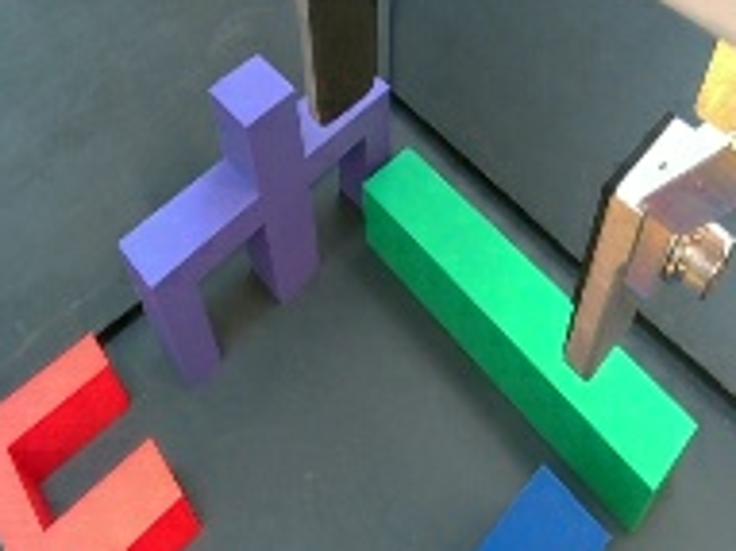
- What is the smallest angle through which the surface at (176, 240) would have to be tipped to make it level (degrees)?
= 1
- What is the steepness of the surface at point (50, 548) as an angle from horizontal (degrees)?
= 0
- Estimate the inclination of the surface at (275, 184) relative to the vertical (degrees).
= 1
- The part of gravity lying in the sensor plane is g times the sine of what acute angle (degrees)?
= 41
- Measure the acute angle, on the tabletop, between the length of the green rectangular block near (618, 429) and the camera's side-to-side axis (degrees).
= 49
